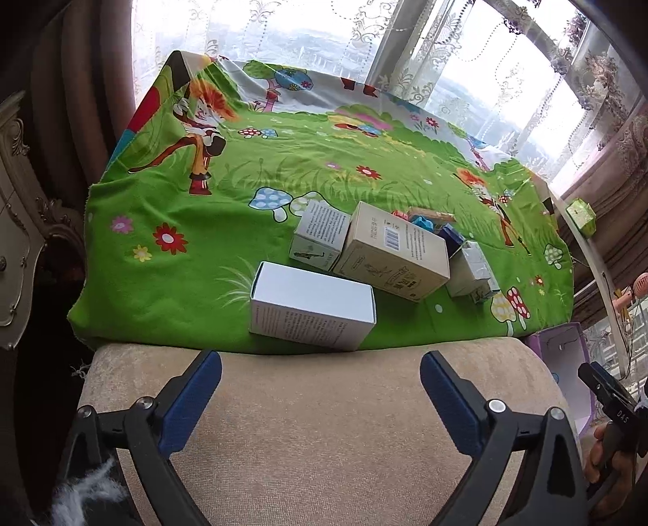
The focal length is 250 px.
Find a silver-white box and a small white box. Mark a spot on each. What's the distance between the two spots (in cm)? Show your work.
Silver-white box: pixel (474, 271), depth ≈ 22.8 cm
Small white box: pixel (320, 236), depth ≈ 19.8 cm
Offset across the image ≈ 16.5 cm
Depth offset = 22.8 - 19.8 = 3.0 cm
Total distance = sqrt(offset across the image^2 + depth offset^2) = sqrt(16.5^2 + 3.0^2) = 16.8 cm
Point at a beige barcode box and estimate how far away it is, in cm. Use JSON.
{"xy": [393, 255], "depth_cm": 19.4}
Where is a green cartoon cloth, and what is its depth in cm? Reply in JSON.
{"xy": [182, 259], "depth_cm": 19.8}
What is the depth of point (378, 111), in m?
0.521
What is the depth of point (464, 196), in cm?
41.6
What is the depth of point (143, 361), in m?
0.130
